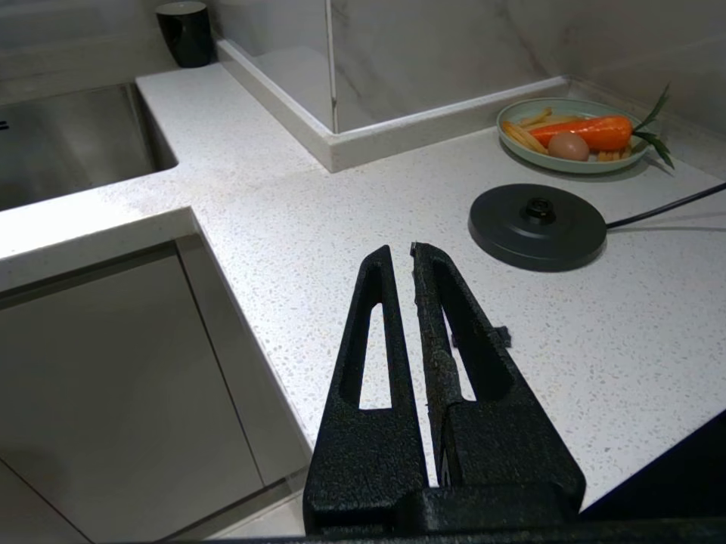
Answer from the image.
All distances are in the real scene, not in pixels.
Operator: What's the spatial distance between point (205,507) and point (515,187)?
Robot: 89.0 centimetres
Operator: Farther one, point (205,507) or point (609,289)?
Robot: Point (205,507)
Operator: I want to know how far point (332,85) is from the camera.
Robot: 56.9 centimetres
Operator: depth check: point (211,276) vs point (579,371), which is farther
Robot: Point (211,276)
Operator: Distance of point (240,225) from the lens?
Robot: 53.9 centimetres
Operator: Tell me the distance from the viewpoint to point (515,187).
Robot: 54.8 centimetres
